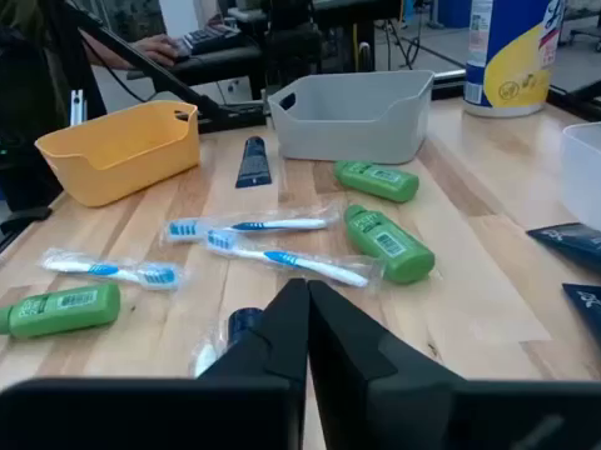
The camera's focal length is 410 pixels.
3D distance between point 450,253 and point 470,375: 12.2cm.
point 224,254 depth estimate: 37.7cm.
point 277,333 distance from lens: 7.3cm.
3D distance between point 475,81 and point 224,254: 44.6cm.
point 450,253 range from camera: 34.6cm.
3D dist point 446,174 to point 277,333: 43.7cm.
